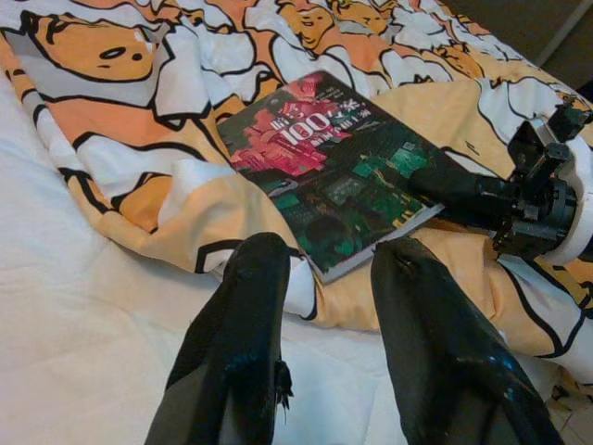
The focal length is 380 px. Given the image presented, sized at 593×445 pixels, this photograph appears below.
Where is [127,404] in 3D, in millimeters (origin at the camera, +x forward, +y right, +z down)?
(200, -92, 96)

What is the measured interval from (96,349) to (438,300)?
0.21 meters

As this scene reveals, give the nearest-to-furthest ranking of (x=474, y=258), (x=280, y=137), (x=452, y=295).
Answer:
(x=452, y=295)
(x=474, y=258)
(x=280, y=137)

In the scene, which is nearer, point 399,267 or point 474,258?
point 399,267

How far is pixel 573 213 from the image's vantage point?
9.38 inches

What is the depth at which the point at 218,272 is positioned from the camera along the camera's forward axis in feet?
0.77

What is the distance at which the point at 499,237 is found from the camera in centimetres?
25.8

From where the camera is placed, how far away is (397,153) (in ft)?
0.99

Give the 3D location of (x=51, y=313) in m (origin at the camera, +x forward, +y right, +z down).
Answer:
(0.216, -0.144, 0.052)

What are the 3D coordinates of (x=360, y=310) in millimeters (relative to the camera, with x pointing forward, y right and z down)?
(255, 41, 58)

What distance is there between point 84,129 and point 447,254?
300mm

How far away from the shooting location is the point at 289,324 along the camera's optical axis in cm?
25.2

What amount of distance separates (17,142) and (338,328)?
0.915ft

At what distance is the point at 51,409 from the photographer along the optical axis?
0.19m

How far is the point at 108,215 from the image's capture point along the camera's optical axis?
253 mm

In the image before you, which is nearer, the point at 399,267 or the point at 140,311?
the point at 399,267

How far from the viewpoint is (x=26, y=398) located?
0.622 ft

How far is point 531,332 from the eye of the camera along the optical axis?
0.28 metres

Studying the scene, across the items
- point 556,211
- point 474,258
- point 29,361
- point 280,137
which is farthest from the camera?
point 280,137

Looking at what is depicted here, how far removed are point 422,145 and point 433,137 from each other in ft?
0.33

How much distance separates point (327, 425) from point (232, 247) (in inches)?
4.93

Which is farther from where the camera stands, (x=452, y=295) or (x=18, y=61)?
(x=18, y=61)

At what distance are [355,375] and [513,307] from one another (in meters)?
0.13
